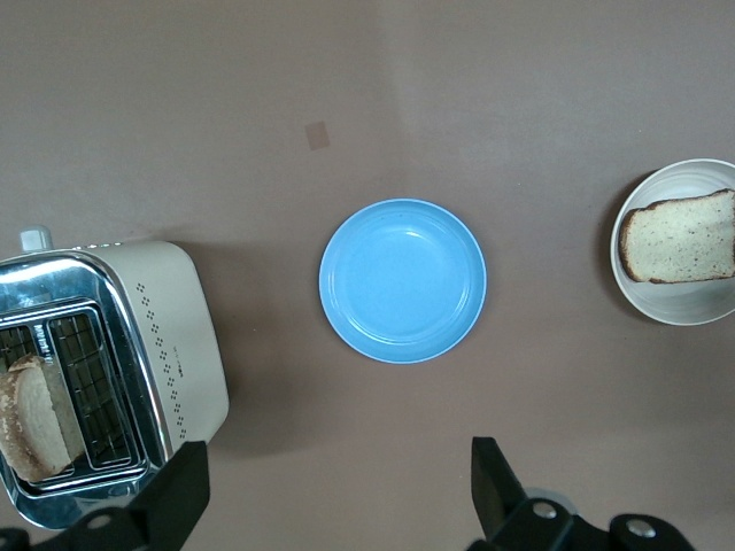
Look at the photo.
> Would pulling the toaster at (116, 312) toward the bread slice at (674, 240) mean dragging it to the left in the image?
No.
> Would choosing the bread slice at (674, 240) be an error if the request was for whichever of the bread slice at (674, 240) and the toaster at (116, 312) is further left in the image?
Yes.
